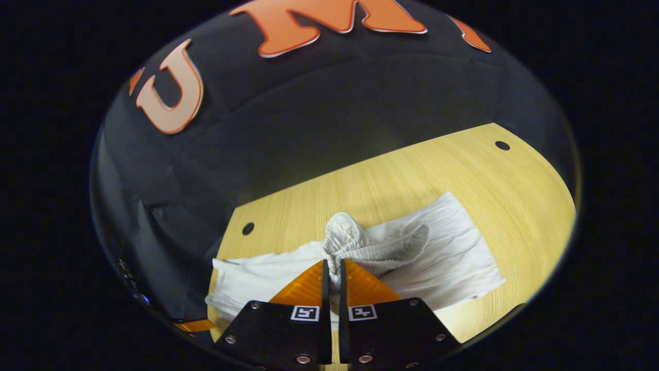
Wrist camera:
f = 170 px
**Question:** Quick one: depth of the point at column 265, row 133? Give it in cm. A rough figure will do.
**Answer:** Seen from the camera, the point at column 265, row 133 lies at a depth of 41 centimetres.

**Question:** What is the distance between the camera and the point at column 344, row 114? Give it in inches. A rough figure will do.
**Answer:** The distance from the camera to the point at column 344, row 114 is 15 inches.

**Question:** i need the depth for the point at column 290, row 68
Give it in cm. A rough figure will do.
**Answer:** In camera coordinates, the point at column 290, row 68 has a depth of 27 centimetres.

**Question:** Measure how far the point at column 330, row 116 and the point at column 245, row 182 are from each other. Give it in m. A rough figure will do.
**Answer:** The distance of the point at column 330, row 116 from the point at column 245, row 182 is about 0.37 metres.

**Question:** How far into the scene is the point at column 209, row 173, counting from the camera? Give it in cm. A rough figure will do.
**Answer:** The point at column 209, row 173 is at a depth of 45 centimetres.

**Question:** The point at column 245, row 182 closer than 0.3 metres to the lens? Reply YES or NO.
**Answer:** NO

